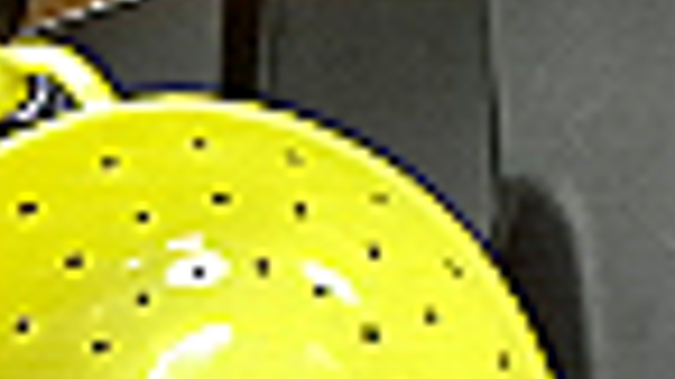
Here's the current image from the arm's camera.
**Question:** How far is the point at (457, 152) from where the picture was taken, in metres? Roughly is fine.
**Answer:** 0.48

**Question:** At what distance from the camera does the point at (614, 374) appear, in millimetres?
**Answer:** 390

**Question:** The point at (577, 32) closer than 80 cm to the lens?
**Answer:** yes

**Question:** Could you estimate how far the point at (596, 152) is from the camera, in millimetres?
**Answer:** 413

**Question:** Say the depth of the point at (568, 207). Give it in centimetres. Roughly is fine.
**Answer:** 41

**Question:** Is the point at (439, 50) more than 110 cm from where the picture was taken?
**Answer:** no

